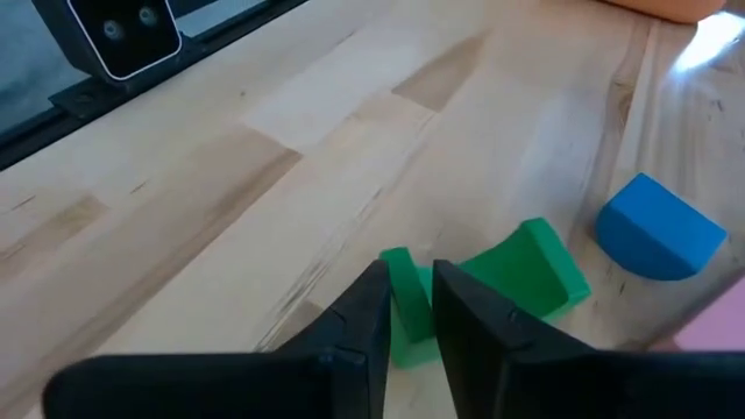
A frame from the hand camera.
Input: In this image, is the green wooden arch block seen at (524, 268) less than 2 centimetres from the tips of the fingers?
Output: no
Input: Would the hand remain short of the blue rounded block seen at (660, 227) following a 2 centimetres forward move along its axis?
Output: yes
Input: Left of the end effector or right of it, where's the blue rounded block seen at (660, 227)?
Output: right
